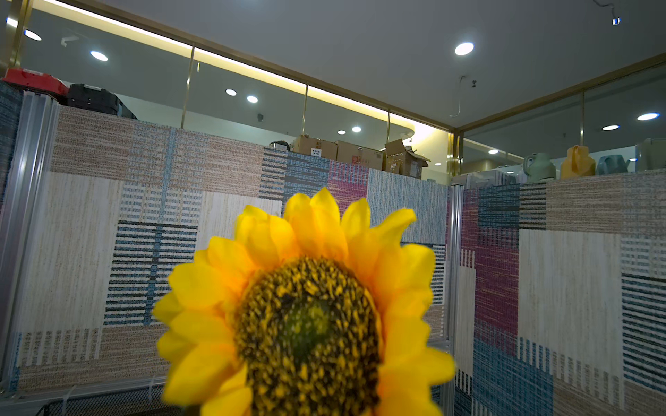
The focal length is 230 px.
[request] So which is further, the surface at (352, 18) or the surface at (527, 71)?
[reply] The surface at (527, 71)
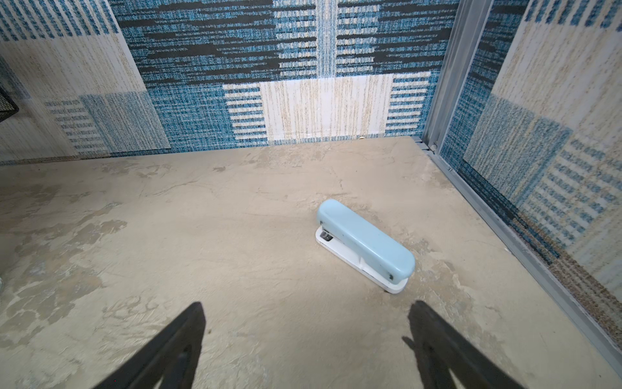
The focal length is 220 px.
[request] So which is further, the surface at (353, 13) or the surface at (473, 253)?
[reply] The surface at (353, 13)
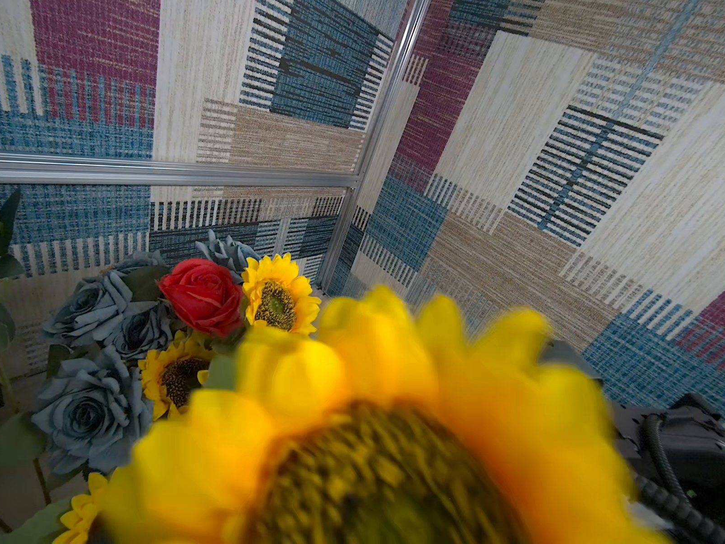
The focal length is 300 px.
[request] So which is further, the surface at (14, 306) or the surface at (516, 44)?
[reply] The surface at (516, 44)
